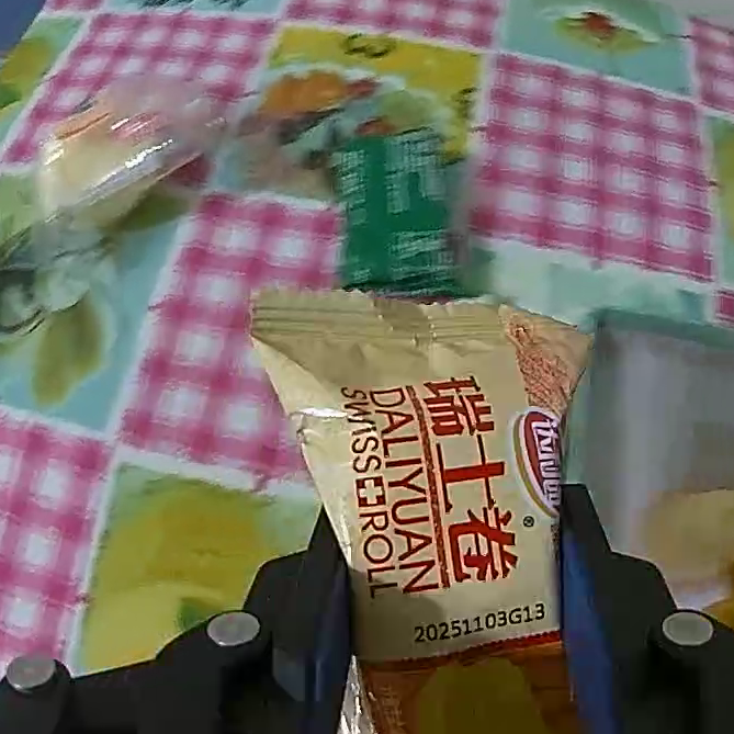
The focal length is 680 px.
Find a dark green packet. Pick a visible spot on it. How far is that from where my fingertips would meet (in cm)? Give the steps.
Where the fingertips would meet: at (449, 507), depth ~ 13.1 cm
Dark green packet: at (396, 189), depth ~ 27.6 cm
Forward = object depth - fingertip depth = 27.6 - 13.1 = 14.5 cm
Right of the fingertips ~ -2.2 cm
Down from the fingertips ~ -9.4 cm
Total distance = sqrt(forward**2 + right**2 + down**2) = sqrt(14.5**2 + (-2.2)**2 + (-9.4)**2) = 17.4 cm
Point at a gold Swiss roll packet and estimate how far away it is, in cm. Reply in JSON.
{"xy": [427, 417], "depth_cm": 10.3}
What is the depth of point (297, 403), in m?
0.103
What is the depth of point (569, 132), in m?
0.334
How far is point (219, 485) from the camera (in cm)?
23.8
